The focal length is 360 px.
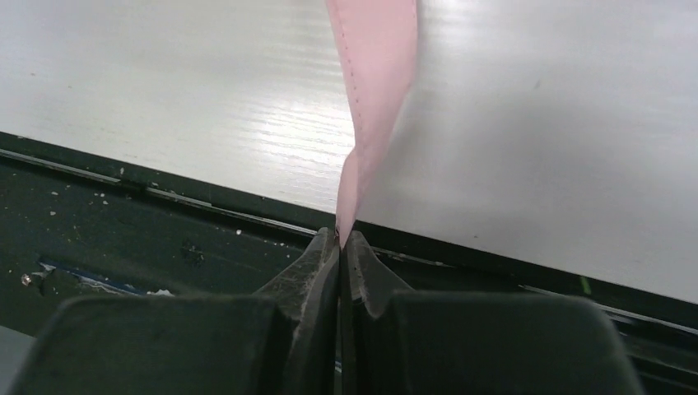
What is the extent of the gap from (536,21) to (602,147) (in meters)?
0.05

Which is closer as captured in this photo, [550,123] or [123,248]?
[550,123]

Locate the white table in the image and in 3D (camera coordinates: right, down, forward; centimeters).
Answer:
(165, 99), at (-8.7, -4.7, 17.0)

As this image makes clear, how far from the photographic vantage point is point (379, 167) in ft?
0.50

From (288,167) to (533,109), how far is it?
4.06 inches

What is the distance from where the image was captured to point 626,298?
0.14 metres

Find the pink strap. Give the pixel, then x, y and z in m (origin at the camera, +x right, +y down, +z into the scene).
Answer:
[374, 74], at (0.011, -0.047, 0.136)

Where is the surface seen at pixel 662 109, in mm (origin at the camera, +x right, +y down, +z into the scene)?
(107, -29, 119)

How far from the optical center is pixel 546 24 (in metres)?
0.12

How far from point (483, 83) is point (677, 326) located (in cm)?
12.6

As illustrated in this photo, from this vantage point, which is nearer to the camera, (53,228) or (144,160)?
(144,160)

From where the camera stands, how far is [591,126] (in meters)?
0.13

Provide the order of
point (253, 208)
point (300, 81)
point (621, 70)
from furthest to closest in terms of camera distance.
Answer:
point (253, 208)
point (300, 81)
point (621, 70)

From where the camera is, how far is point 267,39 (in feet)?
0.48

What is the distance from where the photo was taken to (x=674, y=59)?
11.4cm

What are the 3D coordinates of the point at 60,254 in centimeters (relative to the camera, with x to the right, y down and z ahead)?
(-18.2, 3.7, 22.4)

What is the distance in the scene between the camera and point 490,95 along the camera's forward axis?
0.432ft

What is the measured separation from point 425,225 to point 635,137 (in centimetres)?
8.1

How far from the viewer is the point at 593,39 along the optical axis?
118 mm
